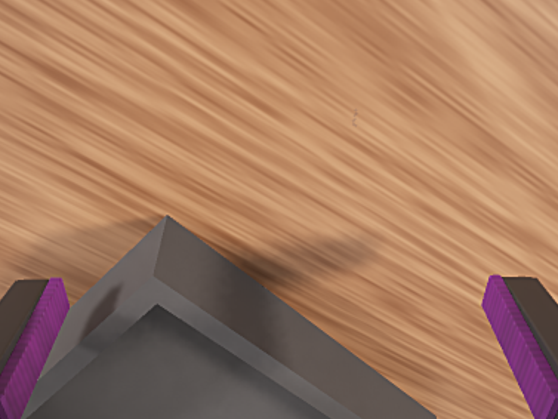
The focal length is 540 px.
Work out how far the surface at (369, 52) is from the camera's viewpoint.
9.9 cm

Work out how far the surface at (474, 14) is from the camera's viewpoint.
9.6 cm

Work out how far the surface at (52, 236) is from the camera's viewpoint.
11.6 cm

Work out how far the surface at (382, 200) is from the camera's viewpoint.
11.5 cm

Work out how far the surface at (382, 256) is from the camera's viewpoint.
12.3 cm

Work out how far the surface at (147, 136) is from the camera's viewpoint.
10.5 cm

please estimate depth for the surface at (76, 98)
10.0 cm

